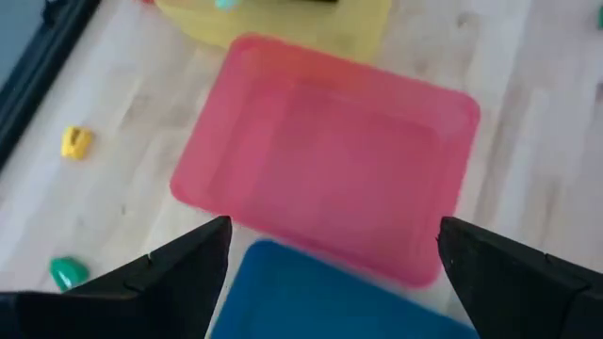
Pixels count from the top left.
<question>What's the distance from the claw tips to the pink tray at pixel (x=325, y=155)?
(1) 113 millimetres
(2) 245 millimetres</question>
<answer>2</answer>
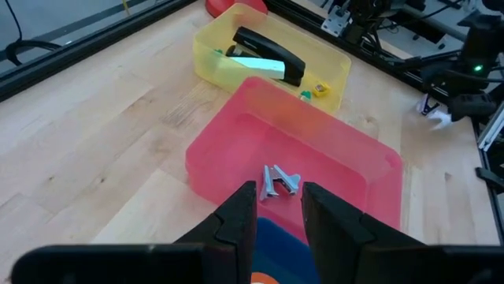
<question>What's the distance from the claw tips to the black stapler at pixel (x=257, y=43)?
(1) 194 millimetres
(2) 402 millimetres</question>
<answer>2</answer>
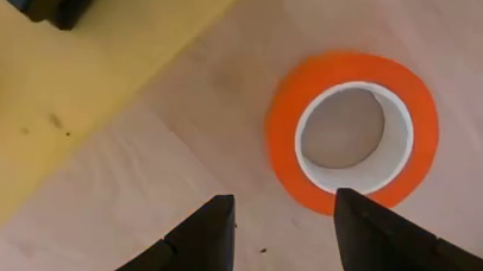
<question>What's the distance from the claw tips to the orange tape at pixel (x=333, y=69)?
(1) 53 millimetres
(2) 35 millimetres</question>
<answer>1</answer>
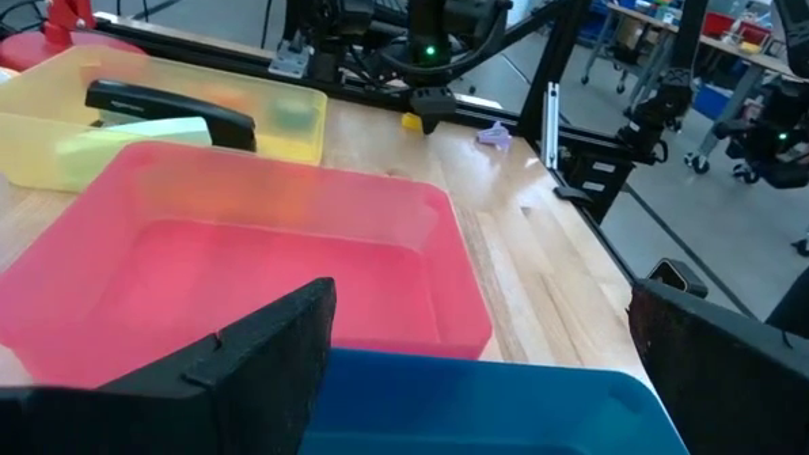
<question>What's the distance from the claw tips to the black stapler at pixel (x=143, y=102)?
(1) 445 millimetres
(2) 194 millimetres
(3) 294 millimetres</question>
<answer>1</answer>
